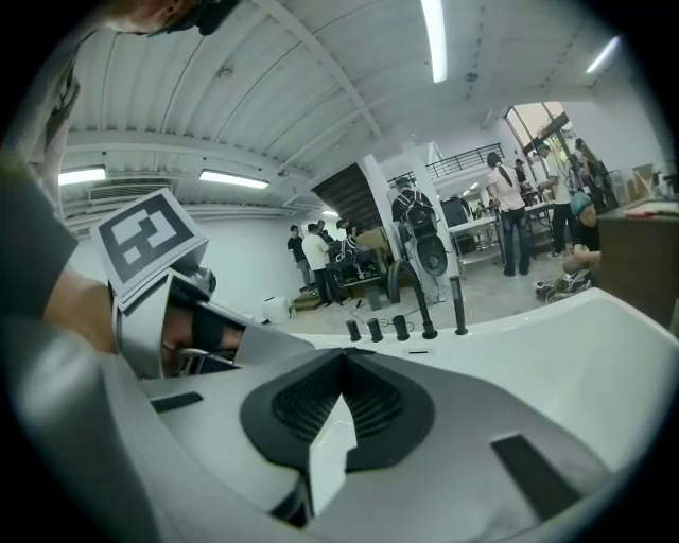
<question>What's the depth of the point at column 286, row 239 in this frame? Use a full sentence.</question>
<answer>Looking through the camera, the point at column 286, row 239 is about 4.37 m away.</answer>
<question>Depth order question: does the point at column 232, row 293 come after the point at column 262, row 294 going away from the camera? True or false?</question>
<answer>False.</answer>
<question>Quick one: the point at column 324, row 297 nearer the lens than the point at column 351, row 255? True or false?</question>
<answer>False.</answer>
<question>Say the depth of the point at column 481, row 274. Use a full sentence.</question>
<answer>The photo places the point at column 481, row 274 at a depth of 2.02 m.</answer>
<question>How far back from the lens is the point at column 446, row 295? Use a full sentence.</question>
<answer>Along the camera's viewing axis, the point at column 446, row 295 is 1.80 m out.</answer>
